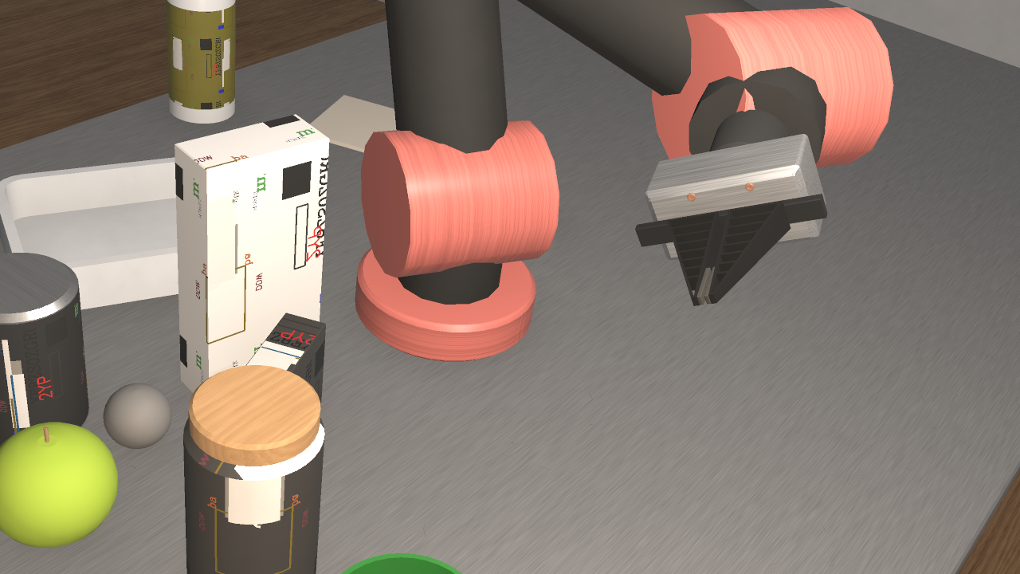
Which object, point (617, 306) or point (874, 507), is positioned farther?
point (617, 306)

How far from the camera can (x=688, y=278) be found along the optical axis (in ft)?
2.07

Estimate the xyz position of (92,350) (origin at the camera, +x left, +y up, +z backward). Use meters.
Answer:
(0.301, -0.046, -0.858)

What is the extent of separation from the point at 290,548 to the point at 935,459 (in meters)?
0.50

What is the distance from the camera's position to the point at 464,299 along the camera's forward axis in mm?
905

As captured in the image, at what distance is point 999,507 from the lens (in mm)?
2048

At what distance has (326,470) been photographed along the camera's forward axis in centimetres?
79.0

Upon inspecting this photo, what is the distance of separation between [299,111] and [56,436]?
0.59 meters

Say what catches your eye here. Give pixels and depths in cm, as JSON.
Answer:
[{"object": "jar", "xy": [253, 473], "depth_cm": 60.4}, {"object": "ball", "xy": [137, 415], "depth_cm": 75.7}]

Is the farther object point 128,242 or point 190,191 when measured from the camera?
point 128,242

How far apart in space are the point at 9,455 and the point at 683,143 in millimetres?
460

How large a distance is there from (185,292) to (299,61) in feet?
1.87

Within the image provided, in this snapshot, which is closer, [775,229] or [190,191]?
[775,229]

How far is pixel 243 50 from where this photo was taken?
10.346 ft

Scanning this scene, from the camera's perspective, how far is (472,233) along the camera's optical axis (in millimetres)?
855

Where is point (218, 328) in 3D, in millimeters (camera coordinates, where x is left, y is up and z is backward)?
(193, -27, -789)

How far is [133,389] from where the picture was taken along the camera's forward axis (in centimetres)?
76.6

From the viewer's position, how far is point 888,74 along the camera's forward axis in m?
0.77
